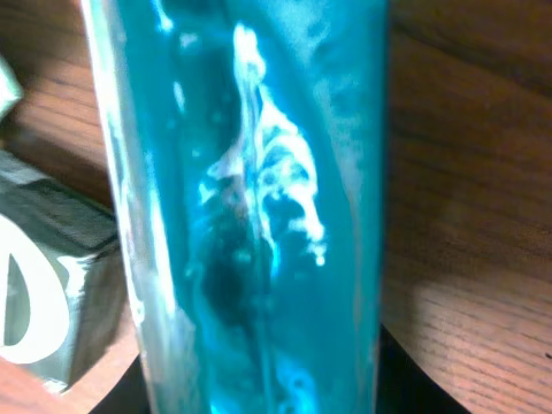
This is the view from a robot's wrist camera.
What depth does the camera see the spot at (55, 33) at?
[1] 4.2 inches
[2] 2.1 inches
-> [1] 4.2 inches
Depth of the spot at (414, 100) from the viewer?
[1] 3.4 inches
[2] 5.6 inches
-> [1] 3.4 inches
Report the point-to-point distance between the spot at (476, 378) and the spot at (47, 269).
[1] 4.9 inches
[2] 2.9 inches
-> [1] 4.9 inches
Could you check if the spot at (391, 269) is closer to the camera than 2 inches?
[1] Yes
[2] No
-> [2] No
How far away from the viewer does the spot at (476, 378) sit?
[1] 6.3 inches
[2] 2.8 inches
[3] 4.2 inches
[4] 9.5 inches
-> [3] 4.2 inches
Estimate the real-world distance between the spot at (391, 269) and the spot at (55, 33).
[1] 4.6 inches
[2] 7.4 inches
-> [1] 4.6 inches
